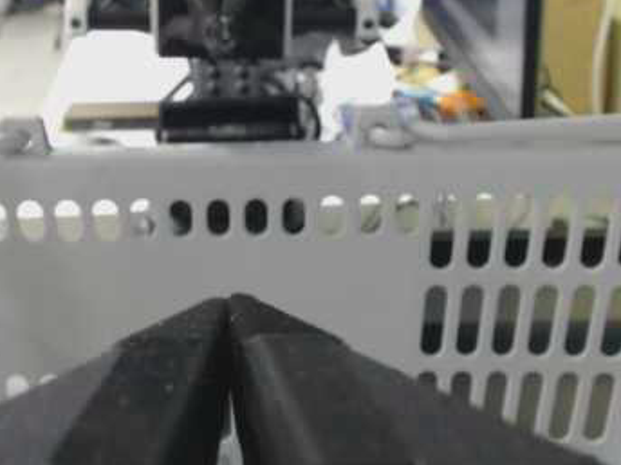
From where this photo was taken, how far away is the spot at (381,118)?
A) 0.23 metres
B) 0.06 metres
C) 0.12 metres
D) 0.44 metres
D

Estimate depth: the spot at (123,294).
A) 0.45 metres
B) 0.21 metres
A

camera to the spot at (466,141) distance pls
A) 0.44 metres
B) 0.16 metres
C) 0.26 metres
A

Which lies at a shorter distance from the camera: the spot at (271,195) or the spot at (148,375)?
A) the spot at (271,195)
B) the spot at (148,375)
B

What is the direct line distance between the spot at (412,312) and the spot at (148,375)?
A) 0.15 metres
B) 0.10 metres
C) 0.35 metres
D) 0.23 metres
C

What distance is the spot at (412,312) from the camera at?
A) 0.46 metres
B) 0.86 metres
A

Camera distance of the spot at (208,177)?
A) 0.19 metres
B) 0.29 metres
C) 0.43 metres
C

